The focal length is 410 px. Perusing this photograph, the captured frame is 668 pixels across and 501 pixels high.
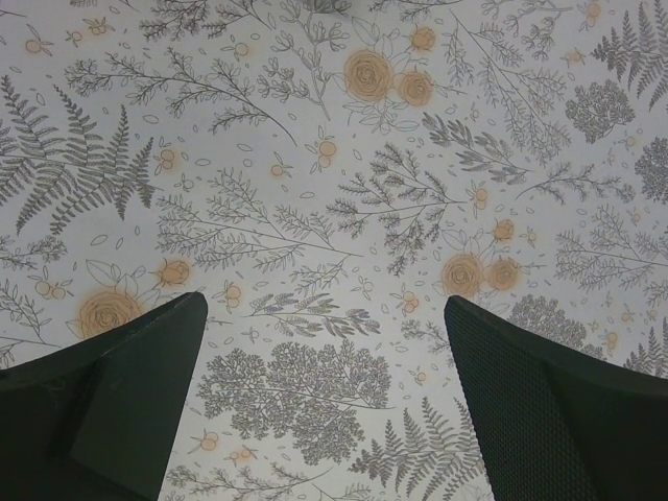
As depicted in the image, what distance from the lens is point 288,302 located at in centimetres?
31.9

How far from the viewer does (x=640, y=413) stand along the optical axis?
5.7 cm

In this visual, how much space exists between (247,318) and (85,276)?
11.8cm

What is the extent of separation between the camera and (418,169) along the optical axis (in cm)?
33.3

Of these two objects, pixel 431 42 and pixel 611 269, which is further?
pixel 611 269

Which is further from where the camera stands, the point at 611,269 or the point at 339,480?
the point at 611,269

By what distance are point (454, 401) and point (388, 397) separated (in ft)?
0.21

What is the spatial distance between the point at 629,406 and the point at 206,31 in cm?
31.9

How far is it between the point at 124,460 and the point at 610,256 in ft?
1.42

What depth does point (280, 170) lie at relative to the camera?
30.8 centimetres

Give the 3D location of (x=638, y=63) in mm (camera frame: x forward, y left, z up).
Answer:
(371, -286, 175)

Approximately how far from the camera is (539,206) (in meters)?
0.36

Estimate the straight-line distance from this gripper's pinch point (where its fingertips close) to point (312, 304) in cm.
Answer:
17.6

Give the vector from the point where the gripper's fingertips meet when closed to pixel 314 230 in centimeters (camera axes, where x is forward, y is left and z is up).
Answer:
(16.9, 0.7, 3.7)

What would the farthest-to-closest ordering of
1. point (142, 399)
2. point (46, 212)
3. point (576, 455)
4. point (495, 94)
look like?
point (495, 94) → point (46, 212) → point (142, 399) → point (576, 455)

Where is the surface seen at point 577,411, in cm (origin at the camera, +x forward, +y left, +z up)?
(7.1, -4.4, -2.7)

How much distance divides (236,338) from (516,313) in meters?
0.25

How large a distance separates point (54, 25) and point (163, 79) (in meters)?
0.07

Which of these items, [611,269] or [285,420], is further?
[611,269]

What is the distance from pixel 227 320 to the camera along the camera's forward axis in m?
0.31

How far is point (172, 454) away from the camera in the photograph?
1.018 ft

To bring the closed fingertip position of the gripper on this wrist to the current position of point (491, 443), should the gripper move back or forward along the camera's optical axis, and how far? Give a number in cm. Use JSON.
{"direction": "back", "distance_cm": 4.1}

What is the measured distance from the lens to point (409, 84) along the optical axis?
325mm

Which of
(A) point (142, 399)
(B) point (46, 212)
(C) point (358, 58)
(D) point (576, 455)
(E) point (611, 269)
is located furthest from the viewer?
(E) point (611, 269)

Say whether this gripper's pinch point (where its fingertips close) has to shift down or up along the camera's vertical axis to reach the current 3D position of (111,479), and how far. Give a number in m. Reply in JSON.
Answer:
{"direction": "down", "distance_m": 0.031}

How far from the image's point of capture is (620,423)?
60 millimetres

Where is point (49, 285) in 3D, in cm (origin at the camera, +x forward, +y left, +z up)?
(28.1, 19.2, -2.2)
